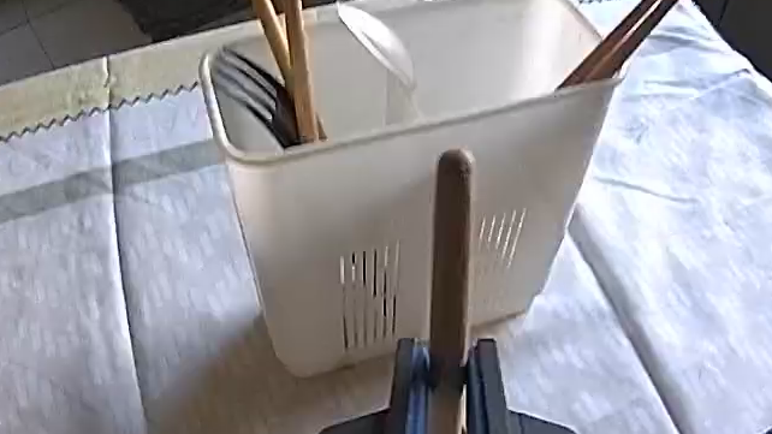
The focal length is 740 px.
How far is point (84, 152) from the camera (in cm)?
43.0
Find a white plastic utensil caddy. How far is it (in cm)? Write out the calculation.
Pixel: (338, 233)
Endpoints: (237, 213), (605, 111)
Size in the image = sqrt((605 - 237)**2 + (213 - 111)**2) = 382 px
Real size ~ 13.6 cm
Depth = focal length * real size / size in the image = 740 * 13.6 / 382 = 26.3 cm
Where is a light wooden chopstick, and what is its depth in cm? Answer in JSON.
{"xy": [605, 59], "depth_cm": 26.3}
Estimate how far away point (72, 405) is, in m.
0.320
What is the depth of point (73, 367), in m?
0.334
